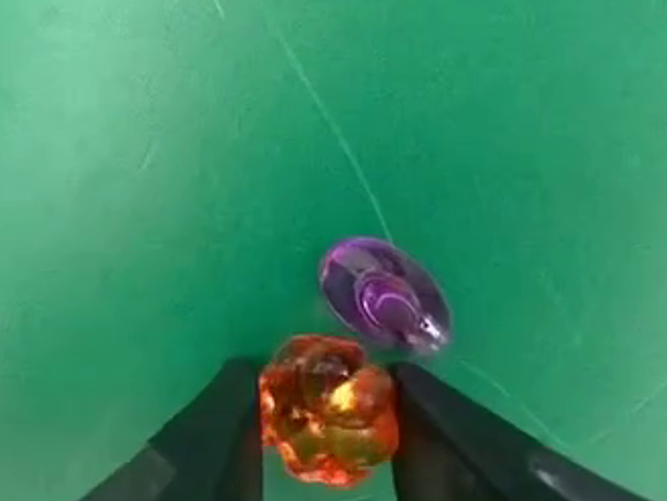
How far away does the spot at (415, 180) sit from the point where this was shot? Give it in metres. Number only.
0.10
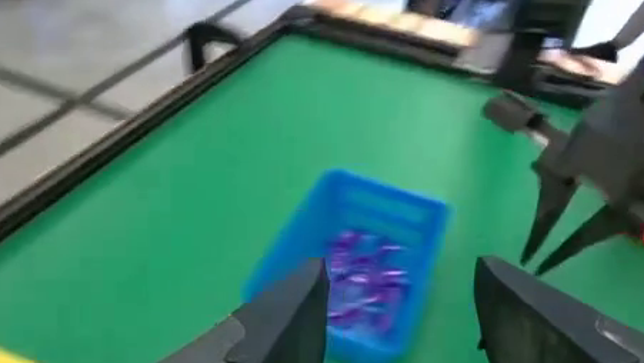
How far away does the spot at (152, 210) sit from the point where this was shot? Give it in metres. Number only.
0.45
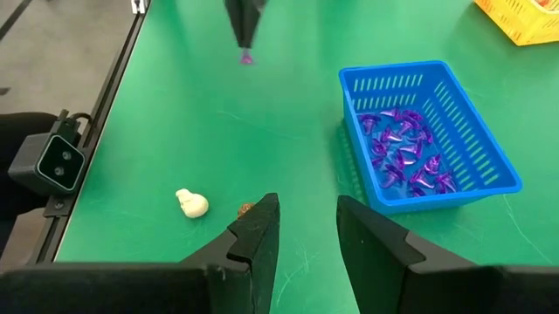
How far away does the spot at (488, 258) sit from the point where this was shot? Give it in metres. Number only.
0.24
